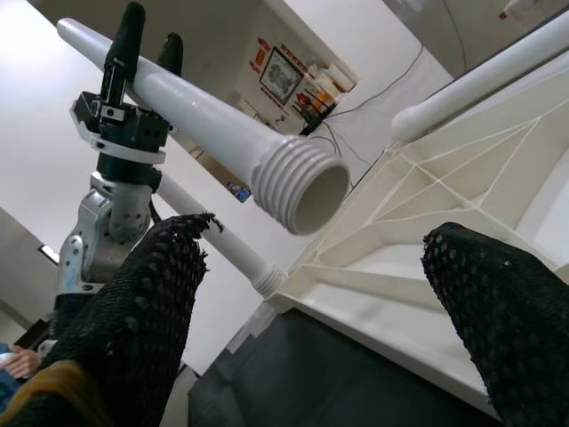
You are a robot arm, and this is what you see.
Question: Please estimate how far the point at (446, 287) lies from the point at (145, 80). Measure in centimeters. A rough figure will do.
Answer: ~25 cm.

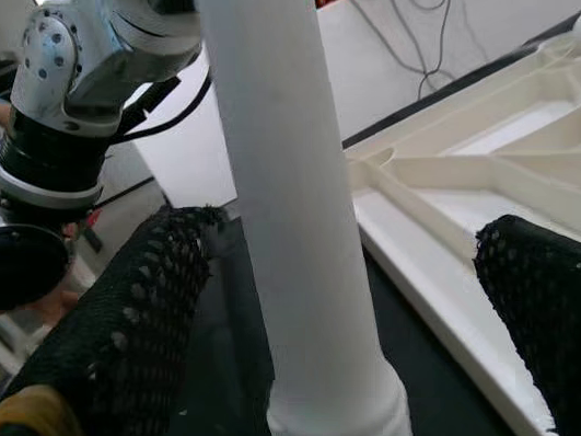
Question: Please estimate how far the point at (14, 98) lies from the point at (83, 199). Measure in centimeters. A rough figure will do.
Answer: ~7 cm.

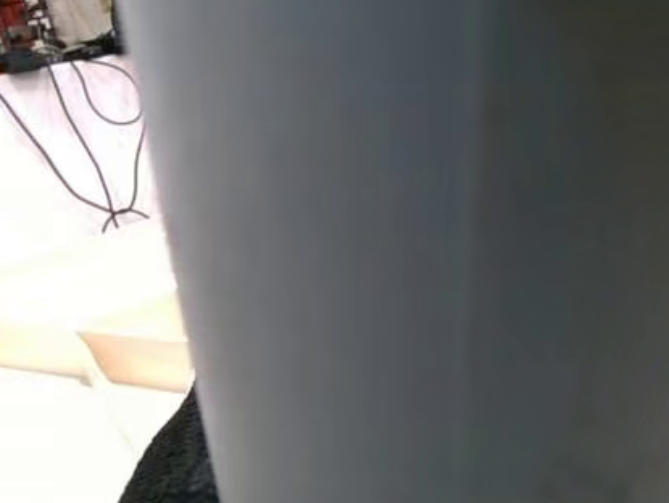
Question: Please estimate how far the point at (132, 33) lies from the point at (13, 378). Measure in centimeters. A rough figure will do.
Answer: ~39 cm.

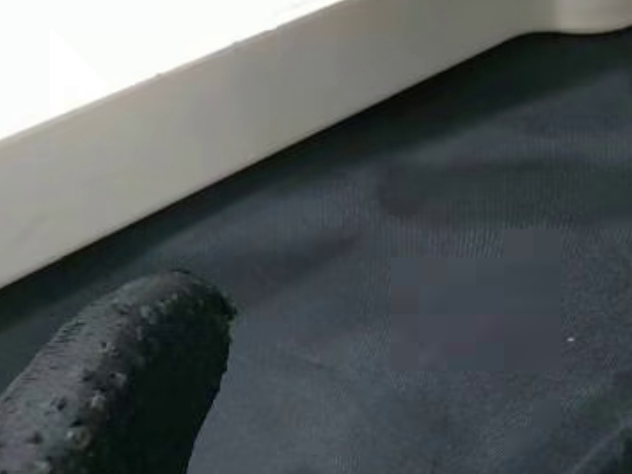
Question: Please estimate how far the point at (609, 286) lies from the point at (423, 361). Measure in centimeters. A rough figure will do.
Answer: ~5 cm.

